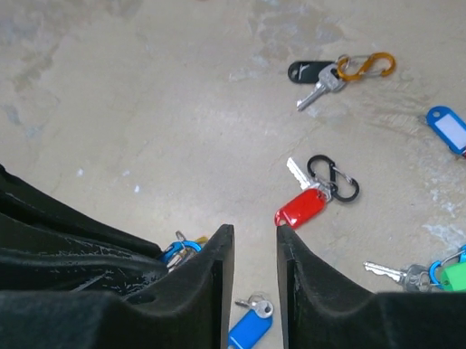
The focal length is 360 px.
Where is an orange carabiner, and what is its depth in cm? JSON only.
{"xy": [345, 61], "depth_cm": 32.0}
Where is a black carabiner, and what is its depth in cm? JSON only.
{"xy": [318, 157], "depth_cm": 30.9}
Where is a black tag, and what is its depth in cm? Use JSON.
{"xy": [302, 72], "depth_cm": 33.2}
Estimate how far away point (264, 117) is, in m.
0.334
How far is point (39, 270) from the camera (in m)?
0.121
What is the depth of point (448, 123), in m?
0.291
